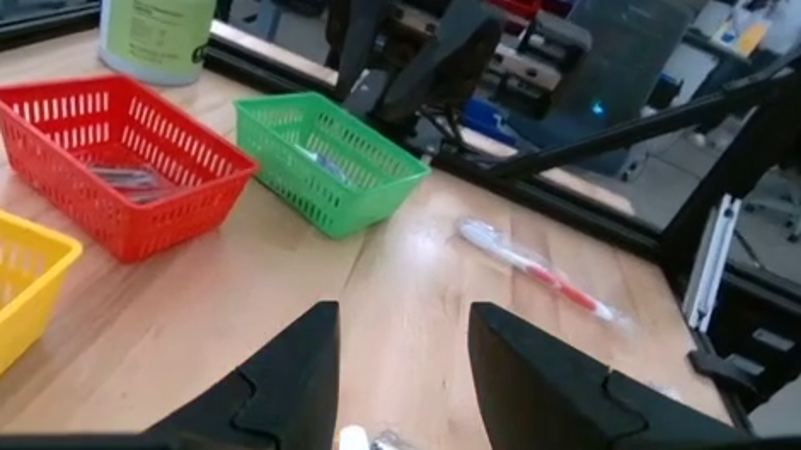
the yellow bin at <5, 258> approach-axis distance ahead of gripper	6.2 inches
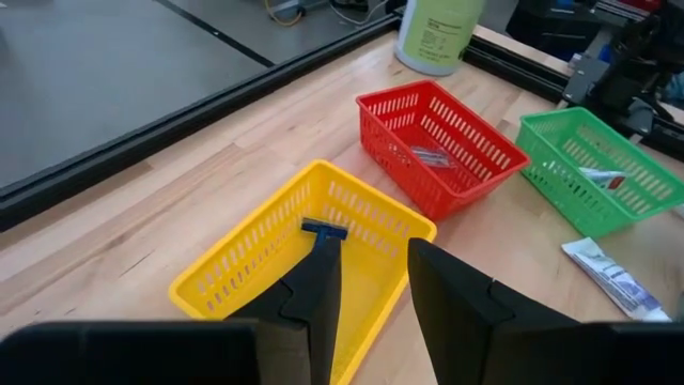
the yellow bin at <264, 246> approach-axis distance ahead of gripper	5.5 inches
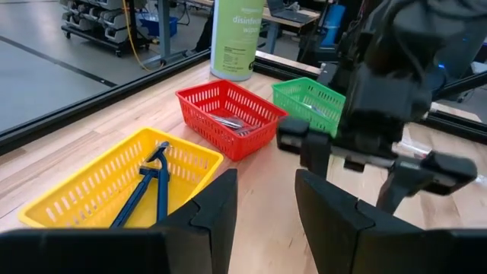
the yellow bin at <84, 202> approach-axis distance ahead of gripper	4.4 inches
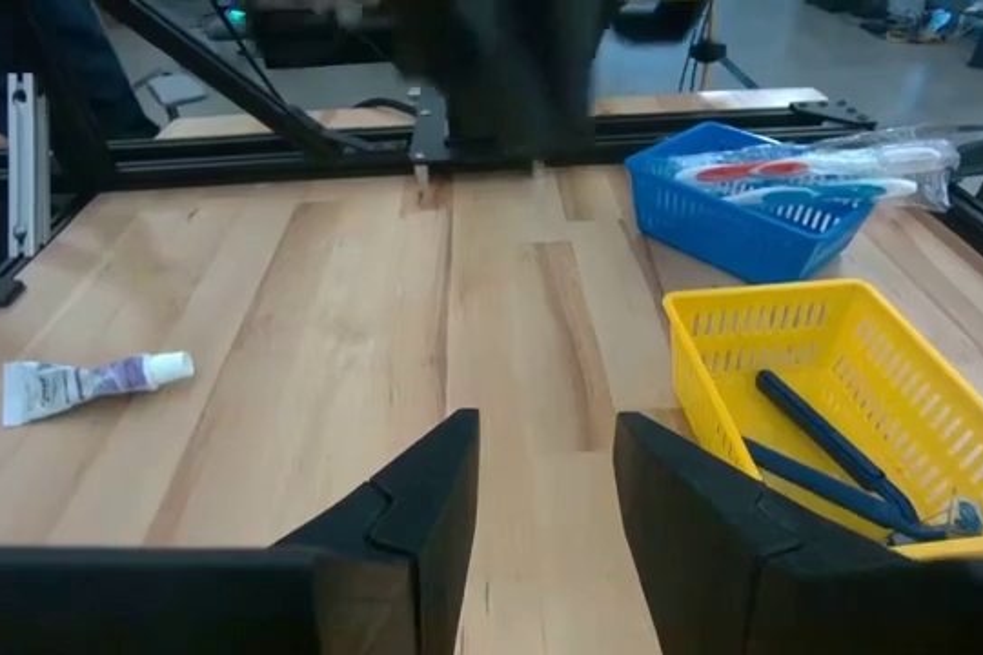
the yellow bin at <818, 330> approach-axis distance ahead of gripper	8.2 inches
